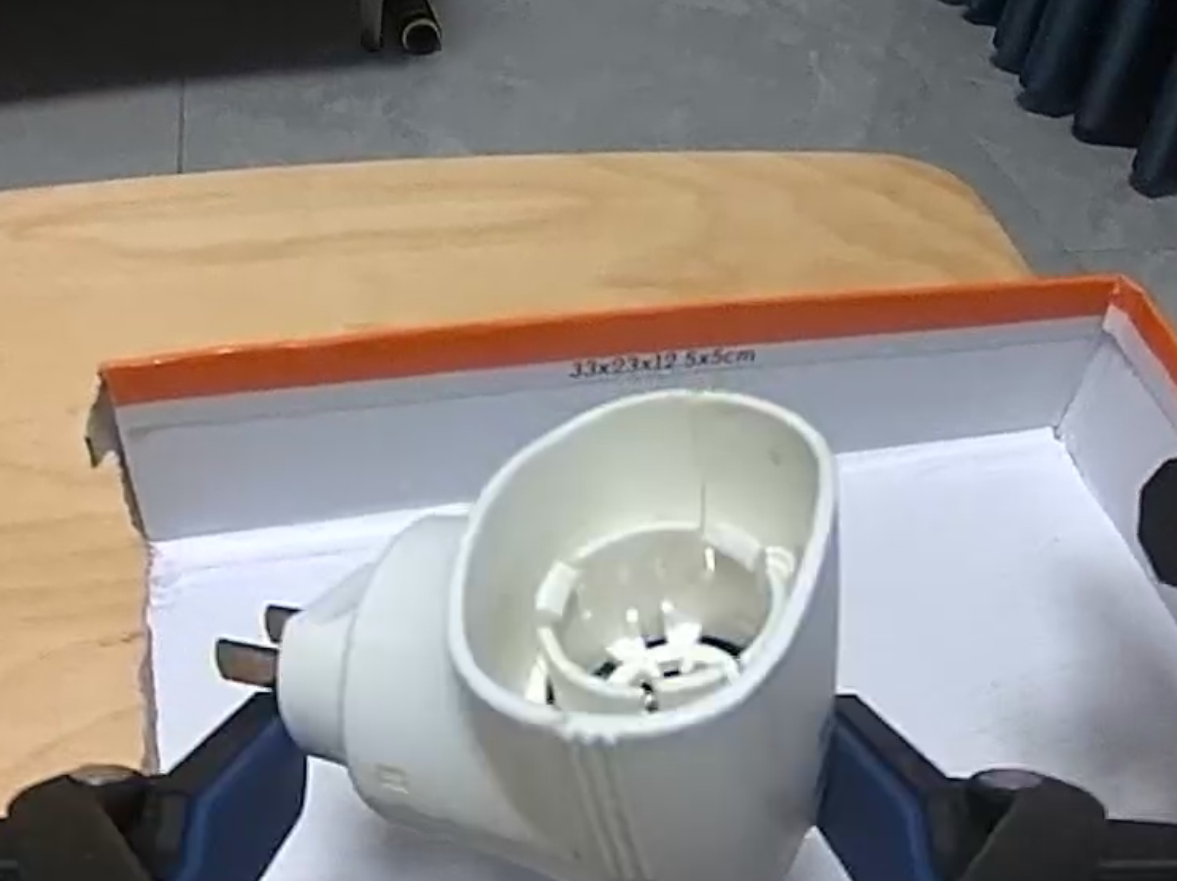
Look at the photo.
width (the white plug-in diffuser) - 5.2 cm
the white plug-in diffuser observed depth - 11.0 cm
